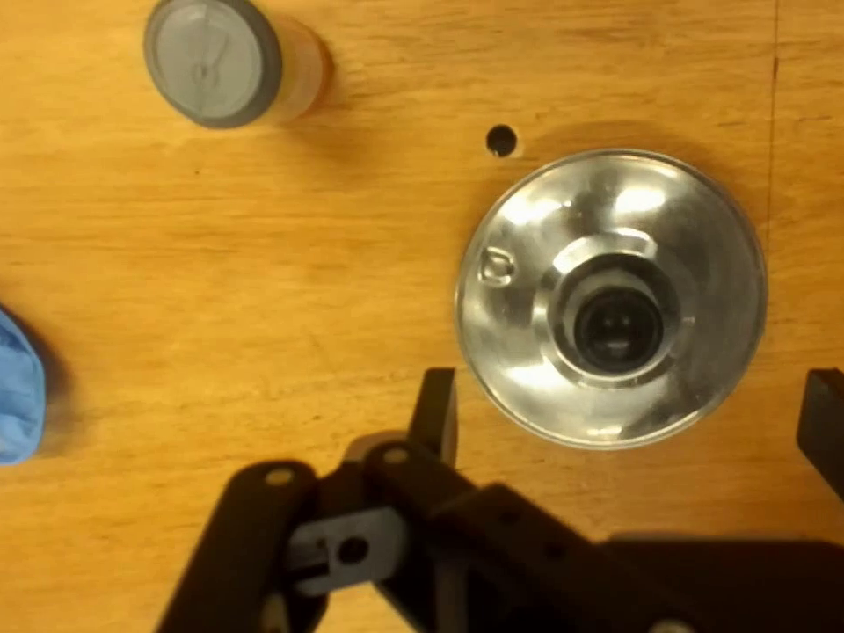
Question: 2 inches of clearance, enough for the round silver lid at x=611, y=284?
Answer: nope

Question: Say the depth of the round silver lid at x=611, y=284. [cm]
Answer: 18

